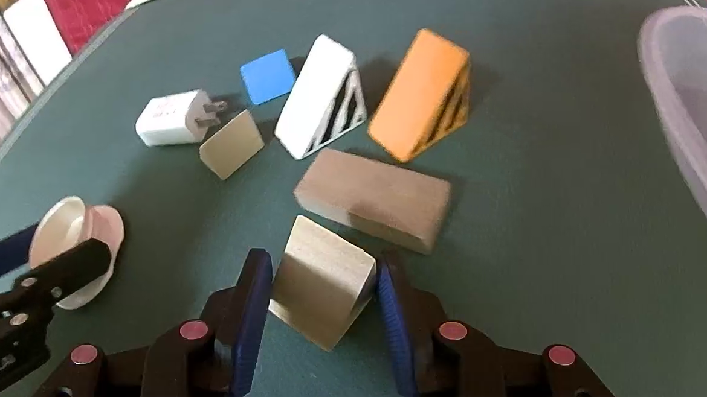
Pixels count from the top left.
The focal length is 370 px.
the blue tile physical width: 3.2cm.
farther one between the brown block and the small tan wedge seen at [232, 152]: The small tan wedge.
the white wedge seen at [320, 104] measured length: 5.7cm.
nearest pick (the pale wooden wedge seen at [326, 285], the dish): The pale wooden wedge.
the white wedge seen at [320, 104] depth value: 17.3cm.
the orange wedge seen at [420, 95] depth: 16.0cm.
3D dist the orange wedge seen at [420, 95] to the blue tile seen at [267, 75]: 10.1cm.
